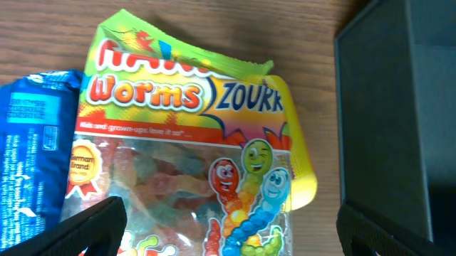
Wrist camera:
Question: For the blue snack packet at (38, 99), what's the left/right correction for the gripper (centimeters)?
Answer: 10.9 centimeters to the left, roughly.

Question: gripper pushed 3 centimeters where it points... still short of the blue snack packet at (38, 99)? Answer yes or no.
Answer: yes

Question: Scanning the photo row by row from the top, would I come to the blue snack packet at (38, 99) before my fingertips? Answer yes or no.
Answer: Yes.

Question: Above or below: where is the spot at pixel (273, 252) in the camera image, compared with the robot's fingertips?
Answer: In the camera image, the spot at pixel (273, 252) is below the robot's fingertips.

